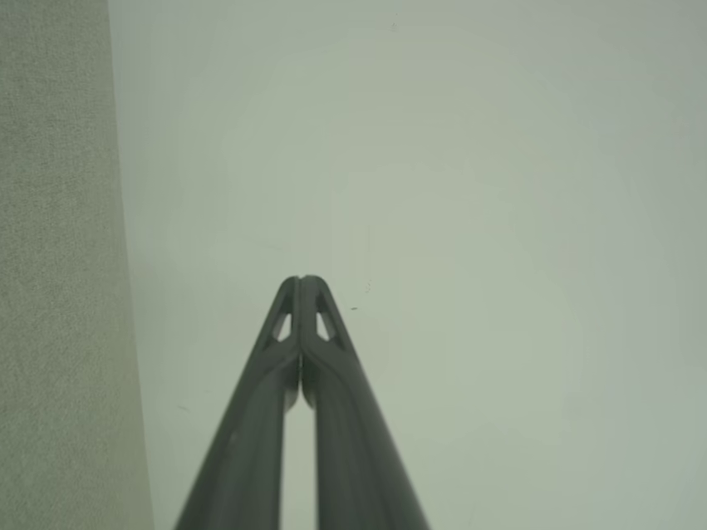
I'd like to know which is nearer the camera: the point at <50, 482> or the point at <571, 514>.
the point at <50, 482>
I'm trying to tell which is farther from the camera, the point at <215, 414> or the point at <348, 218>.
the point at <215, 414>
In this image, which is closer: the point at <634, 485> or the point at <679, 149>?
the point at <679, 149>
How much is the distance from the point at <679, 149> to the point at <50, 482> in cm? A rough figure will do. Write numbers in words.
sixty-five centimetres
From this vantage point, how far off is the point at <611, 113> in cm? A rough figure will do. Write numbers in words.
forty-seven centimetres
